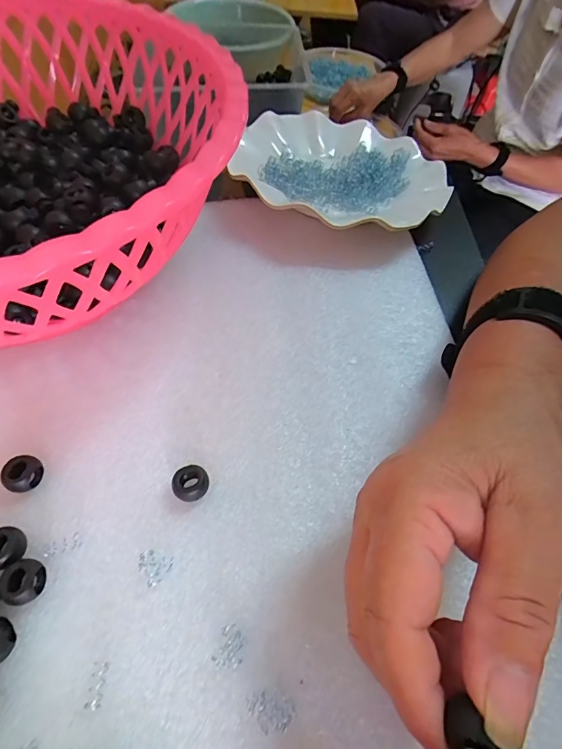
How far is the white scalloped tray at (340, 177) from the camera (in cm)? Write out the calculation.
Edge pixels: (240, 139), (445, 208)
Actual size ≈ 18.0 cm
Apparent size = sqrt((445 - 240)^2 + (208 - 139)^2) = 216 px
Focal length ≈ 410 px
Distance = focal length * actual size / apparent size = 410 * 18.0 / 216 = 34.2 cm
